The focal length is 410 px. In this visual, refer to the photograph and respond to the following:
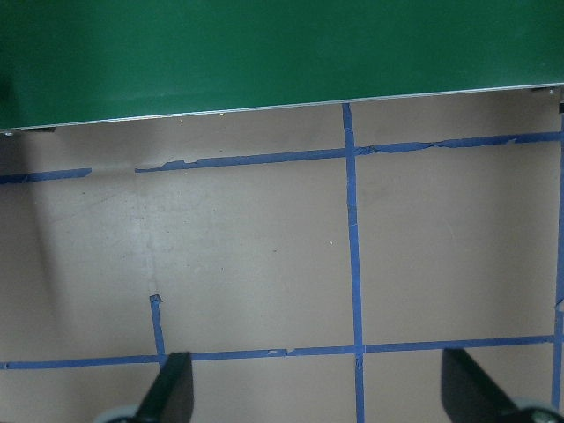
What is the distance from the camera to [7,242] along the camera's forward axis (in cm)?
50.1

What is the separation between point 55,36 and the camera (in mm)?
382

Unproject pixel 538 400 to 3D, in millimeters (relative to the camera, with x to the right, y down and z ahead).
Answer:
(315, 236, 504)

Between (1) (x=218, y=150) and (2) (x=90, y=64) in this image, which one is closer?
(2) (x=90, y=64)

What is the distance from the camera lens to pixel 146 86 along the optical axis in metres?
0.385

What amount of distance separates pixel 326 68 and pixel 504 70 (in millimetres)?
163

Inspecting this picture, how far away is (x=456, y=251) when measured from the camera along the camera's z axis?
47.9 centimetres

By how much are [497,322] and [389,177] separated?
0.725 feet

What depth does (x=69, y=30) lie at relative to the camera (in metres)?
0.381

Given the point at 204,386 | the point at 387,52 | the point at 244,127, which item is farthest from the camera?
the point at 204,386

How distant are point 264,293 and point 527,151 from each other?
1.129ft

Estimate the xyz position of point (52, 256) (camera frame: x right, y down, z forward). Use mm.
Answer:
(-288, 57, 502)

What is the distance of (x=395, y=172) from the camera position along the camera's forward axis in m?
0.467

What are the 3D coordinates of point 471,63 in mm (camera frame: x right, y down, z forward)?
(169, -135, 372)

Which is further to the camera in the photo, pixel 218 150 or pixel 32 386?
pixel 32 386

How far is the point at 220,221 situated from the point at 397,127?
0.232 m

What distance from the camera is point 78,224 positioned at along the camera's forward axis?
494mm

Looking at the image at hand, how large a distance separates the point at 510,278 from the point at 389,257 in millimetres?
145

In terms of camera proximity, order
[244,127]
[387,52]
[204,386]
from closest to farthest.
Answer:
1. [387,52]
2. [244,127]
3. [204,386]

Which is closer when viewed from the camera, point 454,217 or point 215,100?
point 215,100

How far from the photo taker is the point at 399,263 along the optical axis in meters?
0.484

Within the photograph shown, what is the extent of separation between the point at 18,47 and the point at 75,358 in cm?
37.2

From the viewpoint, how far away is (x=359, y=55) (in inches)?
14.72
